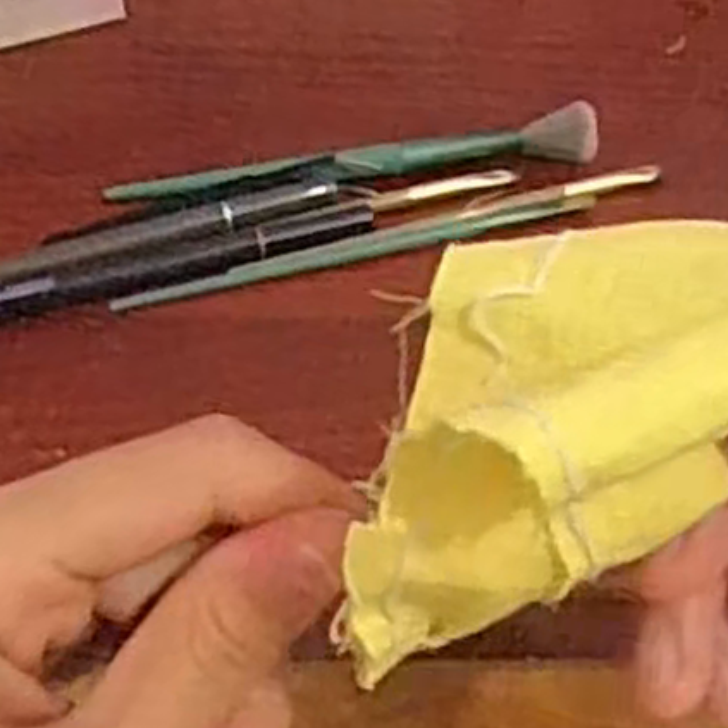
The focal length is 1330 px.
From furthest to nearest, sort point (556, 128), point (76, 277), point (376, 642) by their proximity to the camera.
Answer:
1. point (556, 128)
2. point (76, 277)
3. point (376, 642)

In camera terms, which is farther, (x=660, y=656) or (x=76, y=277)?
(x=76, y=277)

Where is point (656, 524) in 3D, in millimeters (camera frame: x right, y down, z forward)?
(40, 22, 180)

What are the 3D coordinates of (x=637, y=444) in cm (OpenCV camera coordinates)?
(3.1, 0.9, 14.8)

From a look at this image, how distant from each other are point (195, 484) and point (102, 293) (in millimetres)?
194

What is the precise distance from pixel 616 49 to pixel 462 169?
32.0 centimetres

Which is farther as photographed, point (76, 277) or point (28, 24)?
point (28, 24)

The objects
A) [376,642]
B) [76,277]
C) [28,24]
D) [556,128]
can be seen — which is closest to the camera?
[376,642]

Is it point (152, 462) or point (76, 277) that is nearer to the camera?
point (152, 462)

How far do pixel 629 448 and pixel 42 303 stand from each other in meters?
0.261

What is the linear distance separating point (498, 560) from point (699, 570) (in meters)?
0.033

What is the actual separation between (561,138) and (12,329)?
0.585ft

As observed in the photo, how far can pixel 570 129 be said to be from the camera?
1.392 ft

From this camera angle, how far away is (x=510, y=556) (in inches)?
6.78

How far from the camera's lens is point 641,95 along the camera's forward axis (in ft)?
2.348

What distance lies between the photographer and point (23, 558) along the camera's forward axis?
19.1cm

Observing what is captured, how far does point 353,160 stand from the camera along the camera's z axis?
1.375 feet

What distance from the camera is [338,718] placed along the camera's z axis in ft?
1.348

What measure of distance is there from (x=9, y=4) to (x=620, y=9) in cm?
35.6

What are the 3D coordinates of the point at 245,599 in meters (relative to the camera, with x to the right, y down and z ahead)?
(-0.016, 0.033, 0.195)

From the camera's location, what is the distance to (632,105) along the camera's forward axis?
719 mm

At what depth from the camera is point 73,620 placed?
0.201 m

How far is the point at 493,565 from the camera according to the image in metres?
0.172
